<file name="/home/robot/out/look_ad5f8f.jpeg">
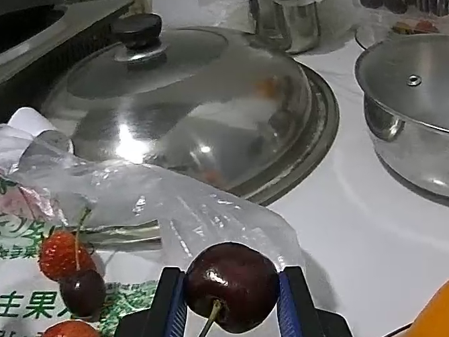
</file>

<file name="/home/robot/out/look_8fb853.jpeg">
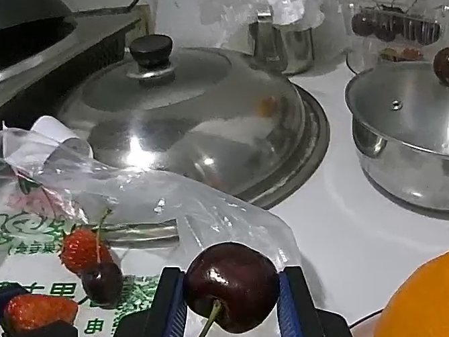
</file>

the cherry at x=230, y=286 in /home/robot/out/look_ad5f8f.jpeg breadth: 3 centimetres
